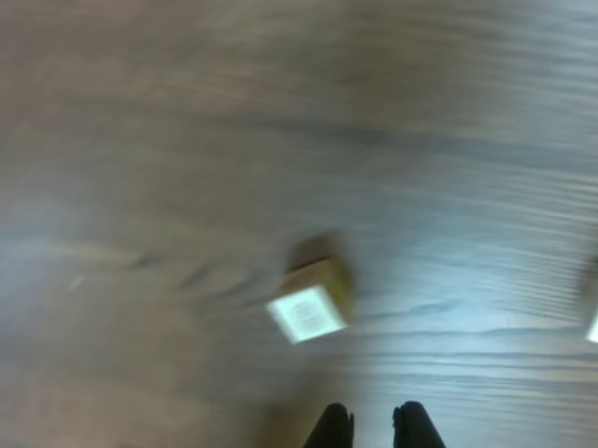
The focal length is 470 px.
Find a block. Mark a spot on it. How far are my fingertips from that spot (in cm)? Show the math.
Where the fingertips would meet: pixel (361, 428), depth ≈ 9.5 cm
Block: pixel (311, 303), depth ≈ 24.2 cm
Forward = object depth − fingertip depth = 24.2 − 9.5 = 14.7 cm
Right of the fingertips ≈ -2.7 cm
Down from the fingertips ≈ -1.2 cm
Distance = √(forward² + right² + down²) = √(14.7² + (-2.7)² + (-1.2)²) = 15.0 cm
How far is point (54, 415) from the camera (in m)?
0.383
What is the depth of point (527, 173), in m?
0.219
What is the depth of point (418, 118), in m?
0.215
